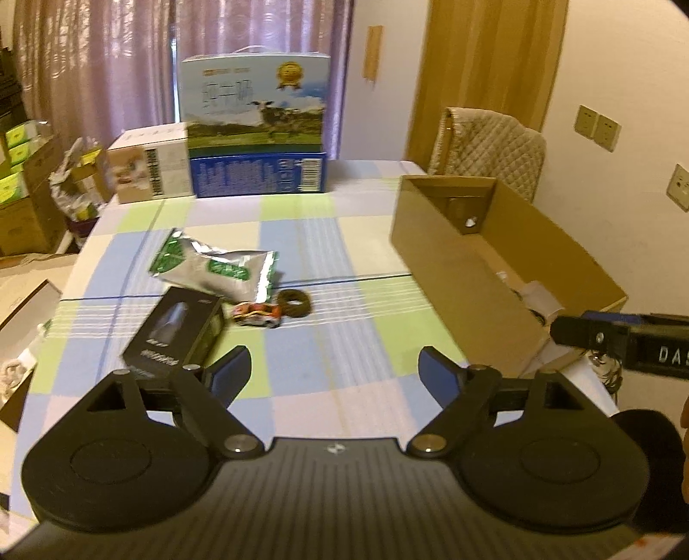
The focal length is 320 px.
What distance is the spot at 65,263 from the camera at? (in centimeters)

About 79.1 cm.

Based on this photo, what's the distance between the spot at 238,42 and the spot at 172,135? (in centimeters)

My estimate is 102.0 cm.

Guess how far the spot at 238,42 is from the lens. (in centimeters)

116.4 cm from the camera.

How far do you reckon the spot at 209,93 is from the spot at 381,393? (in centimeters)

I get 55.8 cm.

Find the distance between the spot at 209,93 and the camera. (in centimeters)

Roughly 48.5 cm.

